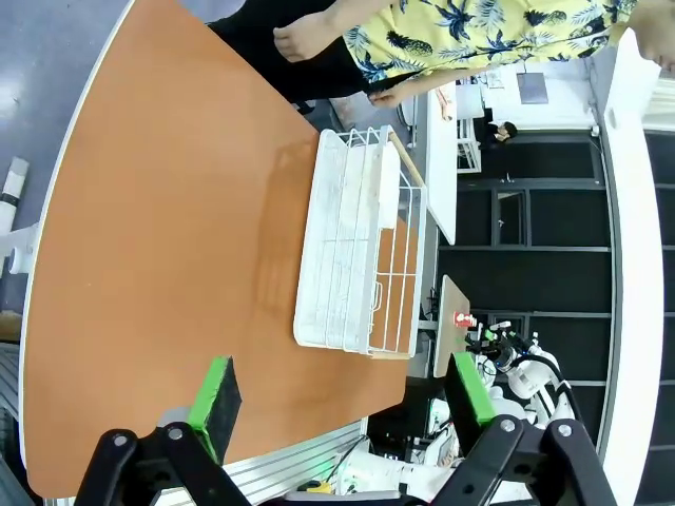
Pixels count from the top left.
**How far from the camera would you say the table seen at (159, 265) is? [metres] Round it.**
The depth is 0.41 metres.

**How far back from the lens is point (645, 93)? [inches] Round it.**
Its depth is about 105 inches.

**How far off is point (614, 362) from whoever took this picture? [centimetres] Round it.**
Approximately 290 centimetres.

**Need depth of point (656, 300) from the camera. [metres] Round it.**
Its depth is about 2.70 metres.

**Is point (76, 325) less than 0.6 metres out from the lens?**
yes

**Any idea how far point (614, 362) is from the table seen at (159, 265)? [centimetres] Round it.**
About 392 centimetres.

